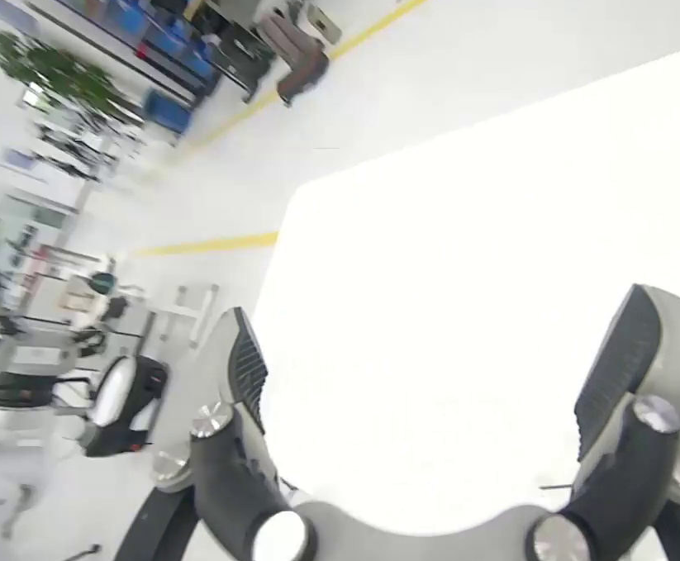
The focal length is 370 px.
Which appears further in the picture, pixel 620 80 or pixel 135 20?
pixel 135 20

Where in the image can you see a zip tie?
[555,487]

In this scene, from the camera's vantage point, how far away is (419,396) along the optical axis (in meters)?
0.469

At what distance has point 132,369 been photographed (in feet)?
9.770

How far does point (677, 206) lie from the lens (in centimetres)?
28.8

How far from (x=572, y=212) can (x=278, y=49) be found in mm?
3236

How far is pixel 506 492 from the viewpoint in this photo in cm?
34.2

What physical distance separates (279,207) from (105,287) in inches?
43.87

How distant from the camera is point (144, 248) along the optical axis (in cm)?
488.5

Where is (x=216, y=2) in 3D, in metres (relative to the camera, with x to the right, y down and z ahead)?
(-1.029, -2.479, 3.666)

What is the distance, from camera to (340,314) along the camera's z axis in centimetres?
65.6

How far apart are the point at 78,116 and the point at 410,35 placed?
541.1 centimetres

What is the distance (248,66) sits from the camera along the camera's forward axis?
3792mm

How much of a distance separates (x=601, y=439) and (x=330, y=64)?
10.407 feet

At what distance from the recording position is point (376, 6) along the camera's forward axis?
99.33 inches

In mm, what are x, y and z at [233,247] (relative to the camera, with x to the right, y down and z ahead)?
(-757, -250, 3078)

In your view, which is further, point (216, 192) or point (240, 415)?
point (216, 192)

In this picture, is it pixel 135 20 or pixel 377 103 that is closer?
pixel 377 103
